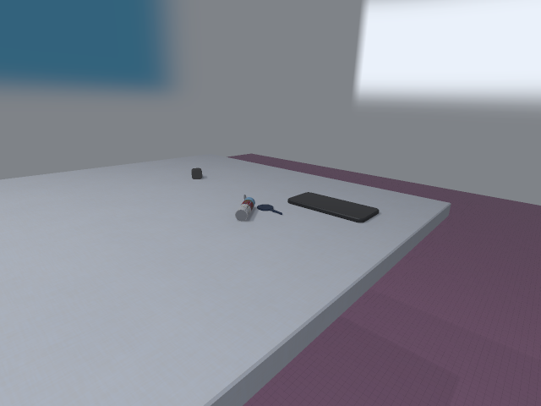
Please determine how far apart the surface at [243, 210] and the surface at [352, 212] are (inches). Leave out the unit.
8
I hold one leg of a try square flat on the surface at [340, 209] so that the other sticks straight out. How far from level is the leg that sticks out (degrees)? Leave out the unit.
88
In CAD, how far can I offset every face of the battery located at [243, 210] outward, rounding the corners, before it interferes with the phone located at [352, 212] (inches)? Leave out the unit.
3
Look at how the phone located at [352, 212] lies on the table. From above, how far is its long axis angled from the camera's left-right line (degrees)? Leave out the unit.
41
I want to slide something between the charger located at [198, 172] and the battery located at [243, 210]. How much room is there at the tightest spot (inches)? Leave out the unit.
9
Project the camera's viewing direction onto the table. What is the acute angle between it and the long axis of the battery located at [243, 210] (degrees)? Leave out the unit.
7
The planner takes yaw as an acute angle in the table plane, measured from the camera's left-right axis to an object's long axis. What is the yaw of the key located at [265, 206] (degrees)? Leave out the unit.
49
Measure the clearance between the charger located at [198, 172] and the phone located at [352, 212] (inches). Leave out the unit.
10
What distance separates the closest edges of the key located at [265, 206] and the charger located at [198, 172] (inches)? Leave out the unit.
10
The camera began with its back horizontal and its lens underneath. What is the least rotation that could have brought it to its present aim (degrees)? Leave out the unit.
72
